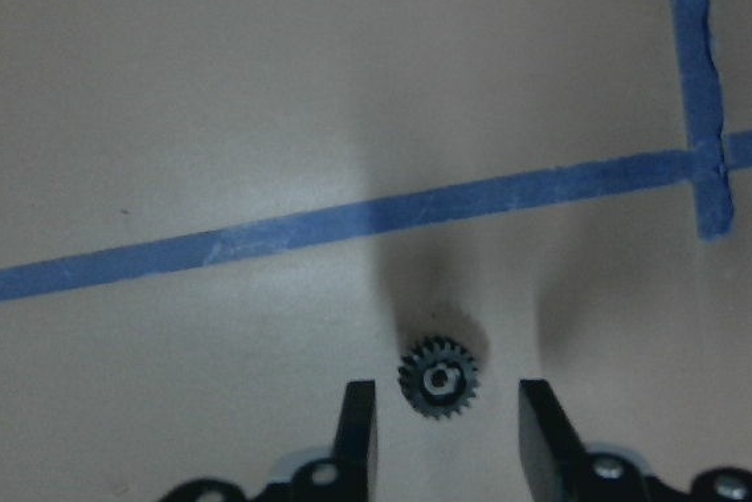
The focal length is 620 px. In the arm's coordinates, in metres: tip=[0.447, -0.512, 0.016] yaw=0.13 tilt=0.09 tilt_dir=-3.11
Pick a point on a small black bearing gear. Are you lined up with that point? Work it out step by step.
Small black bearing gear: at (438, 374)
Where the gripper would land: (448, 389)
Error right in the image ≈ -0.002 m
Error up in the image ≈ 0.004 m
Image right, in the arm's axes = (cos(yaw), sin(yaw)) = (cos(0.13), sin(0.13)) = (0.992, 0.130)
Image up, in the arm's axes = (-sin(yaw), cos(yaw)) = (-0.130, 0.992)
Move = error right × image right + error up × image up = -0.002 × (0.992, 0.130) + 0.004 × (-0.130, 0.992) = (-0.003, 0.004) m
Target = tip + move = (0.447, -0.512) + (-0.003, 0.004) = (0.444, -0.508) m
Length of the move = √((-0.003)² + 0.004²) = 0.005 m
Lined up (within 0.02 m)? 0.005 < 0.02, so yes
